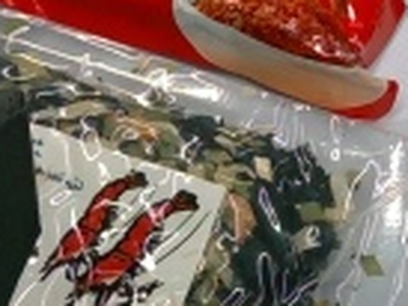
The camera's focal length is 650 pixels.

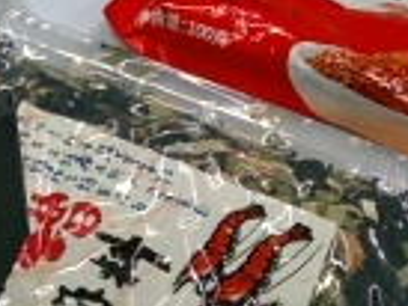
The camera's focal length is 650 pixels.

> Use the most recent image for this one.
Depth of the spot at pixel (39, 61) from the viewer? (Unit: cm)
23
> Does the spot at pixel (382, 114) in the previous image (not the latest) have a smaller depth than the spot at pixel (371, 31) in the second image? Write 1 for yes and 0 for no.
1
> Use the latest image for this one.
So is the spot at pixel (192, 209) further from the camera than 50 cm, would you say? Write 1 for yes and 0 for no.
0
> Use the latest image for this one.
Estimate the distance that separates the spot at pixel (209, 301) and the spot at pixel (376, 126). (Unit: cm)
9
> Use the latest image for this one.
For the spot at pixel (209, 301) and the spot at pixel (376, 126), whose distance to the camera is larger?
spot at pixel (376, 126)
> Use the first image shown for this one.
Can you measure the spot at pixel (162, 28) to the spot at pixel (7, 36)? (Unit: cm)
5
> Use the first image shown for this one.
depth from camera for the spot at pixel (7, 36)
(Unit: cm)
21
